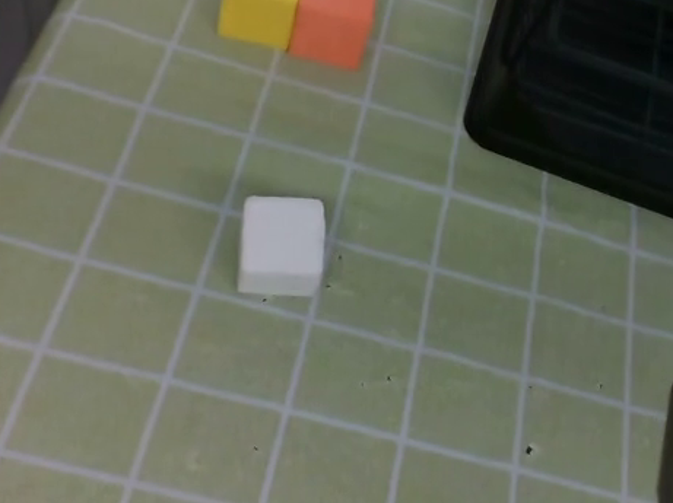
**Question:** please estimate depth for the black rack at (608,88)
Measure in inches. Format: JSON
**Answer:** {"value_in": 19.1}

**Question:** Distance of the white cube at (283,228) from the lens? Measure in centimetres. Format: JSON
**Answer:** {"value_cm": 38.3}

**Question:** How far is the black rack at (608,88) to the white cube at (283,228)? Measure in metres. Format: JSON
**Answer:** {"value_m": 0.209}

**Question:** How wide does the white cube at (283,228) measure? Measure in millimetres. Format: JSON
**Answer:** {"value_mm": 35}

